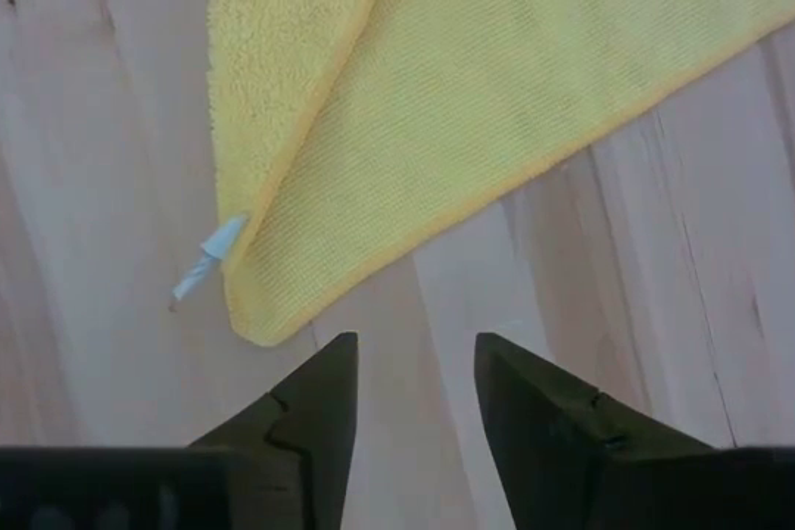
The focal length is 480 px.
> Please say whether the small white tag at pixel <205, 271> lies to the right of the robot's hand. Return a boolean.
false
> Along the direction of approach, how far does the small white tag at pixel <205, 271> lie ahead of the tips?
73 mm
